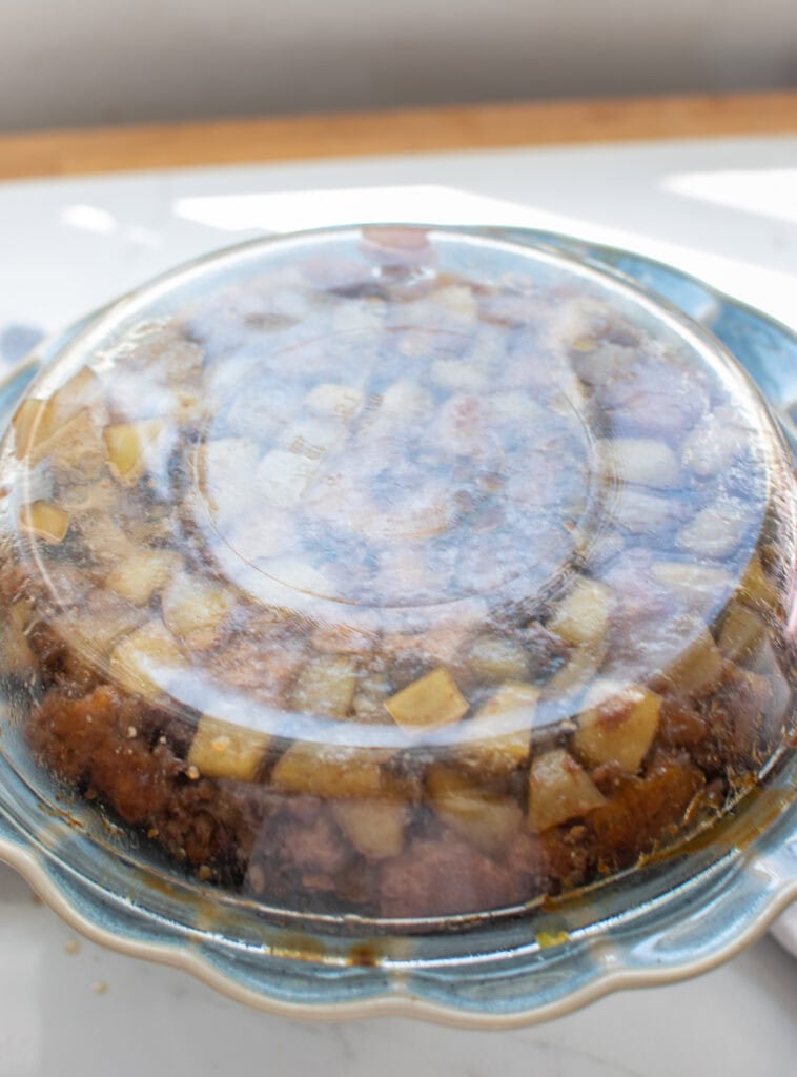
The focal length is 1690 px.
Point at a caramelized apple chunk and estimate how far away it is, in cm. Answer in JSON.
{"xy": [617, 726], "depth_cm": 47.7}
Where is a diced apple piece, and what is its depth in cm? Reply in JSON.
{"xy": [328, 771], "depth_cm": 46.9}
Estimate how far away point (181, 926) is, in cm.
47.2
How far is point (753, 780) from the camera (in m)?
0.501
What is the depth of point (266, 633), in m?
0.485
